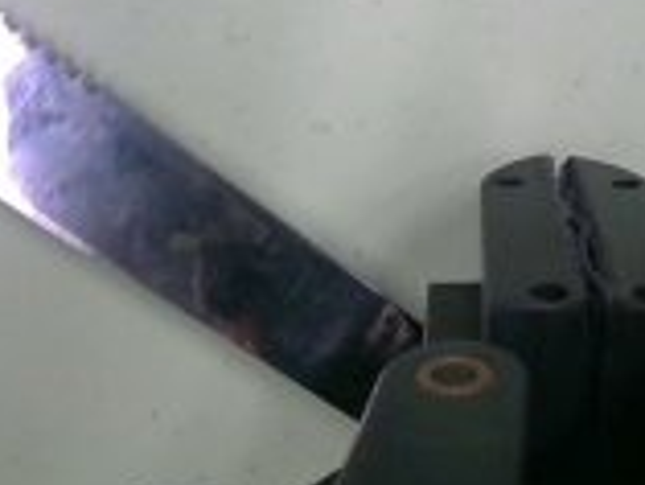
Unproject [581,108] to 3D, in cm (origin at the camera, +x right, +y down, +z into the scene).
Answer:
(3.2, -1.6, 10.6)

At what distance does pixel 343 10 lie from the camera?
0.106 m

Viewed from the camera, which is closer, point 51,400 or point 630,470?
point 630,470

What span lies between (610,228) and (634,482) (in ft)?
0.082

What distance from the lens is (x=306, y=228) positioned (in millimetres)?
105

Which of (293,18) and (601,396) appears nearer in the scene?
(601,396)

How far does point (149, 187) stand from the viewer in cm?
10.5

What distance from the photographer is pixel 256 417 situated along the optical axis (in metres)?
0.105

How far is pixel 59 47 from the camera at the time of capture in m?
0.105

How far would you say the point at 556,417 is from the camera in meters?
0.075

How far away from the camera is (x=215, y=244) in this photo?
10.5 cm

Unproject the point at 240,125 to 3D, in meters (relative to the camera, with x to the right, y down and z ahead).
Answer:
(-0.009, -0.013, 0.105)

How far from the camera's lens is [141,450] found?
10.4cm

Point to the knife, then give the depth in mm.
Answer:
(39,166), 105 mm

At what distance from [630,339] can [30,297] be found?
0.065 metres
